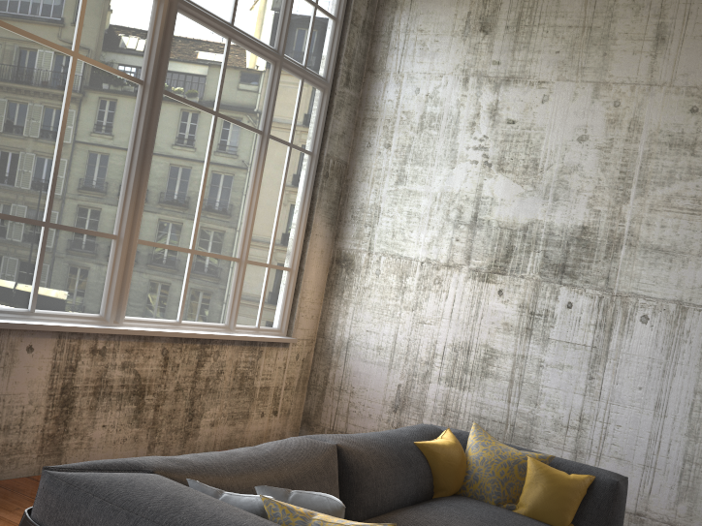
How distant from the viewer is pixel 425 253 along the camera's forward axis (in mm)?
7596

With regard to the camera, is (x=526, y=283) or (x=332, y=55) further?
(x=332, y=55)

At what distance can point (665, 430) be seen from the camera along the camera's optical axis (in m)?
6.44

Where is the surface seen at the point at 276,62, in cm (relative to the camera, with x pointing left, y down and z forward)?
(59, -160, 703)

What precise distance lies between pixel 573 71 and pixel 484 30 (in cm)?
91

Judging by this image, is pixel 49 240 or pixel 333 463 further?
pixel 49 240

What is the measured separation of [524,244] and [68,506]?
521 centimetres

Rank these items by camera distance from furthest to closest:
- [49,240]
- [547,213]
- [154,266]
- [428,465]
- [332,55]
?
[332,55], [547,213], [154,266], [49,240], [428,465]

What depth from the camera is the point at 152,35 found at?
5.84 m

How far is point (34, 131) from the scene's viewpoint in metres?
5.16

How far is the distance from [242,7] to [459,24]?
2066 millimetres

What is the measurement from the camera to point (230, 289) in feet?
22.8

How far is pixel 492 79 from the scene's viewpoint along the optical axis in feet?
24.5

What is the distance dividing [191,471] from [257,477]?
1.06 feet

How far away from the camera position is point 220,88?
6.50 m

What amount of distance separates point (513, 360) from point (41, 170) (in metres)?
3.94

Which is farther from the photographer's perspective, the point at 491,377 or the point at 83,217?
the point at 491,377

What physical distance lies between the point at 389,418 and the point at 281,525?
5.09 metres

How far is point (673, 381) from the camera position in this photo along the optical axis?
6.45 m

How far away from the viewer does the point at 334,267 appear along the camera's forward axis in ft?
26.4

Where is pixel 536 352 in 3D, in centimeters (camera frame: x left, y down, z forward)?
(-153, 73, 700)

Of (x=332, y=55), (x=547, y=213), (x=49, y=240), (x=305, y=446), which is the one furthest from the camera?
(x=332, y=55)

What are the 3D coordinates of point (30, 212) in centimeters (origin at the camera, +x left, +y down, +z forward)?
(190, -30, 521)
